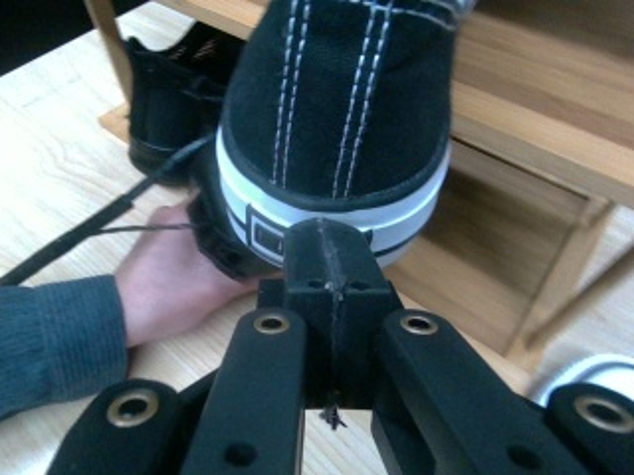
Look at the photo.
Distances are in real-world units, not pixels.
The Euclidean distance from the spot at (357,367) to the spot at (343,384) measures 0.5 centimeters.
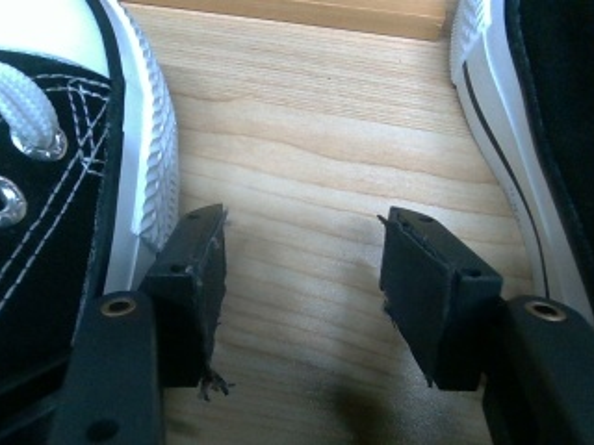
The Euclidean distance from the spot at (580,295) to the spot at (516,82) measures 6.0 centimeters.
